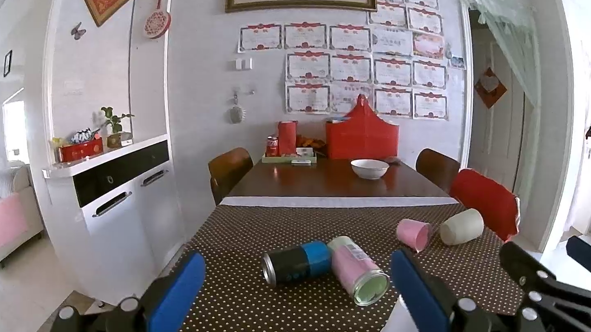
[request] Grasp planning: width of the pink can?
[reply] about 7 cm
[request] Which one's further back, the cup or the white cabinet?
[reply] the white cabinet
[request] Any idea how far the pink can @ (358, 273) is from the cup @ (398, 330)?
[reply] about 12 cm
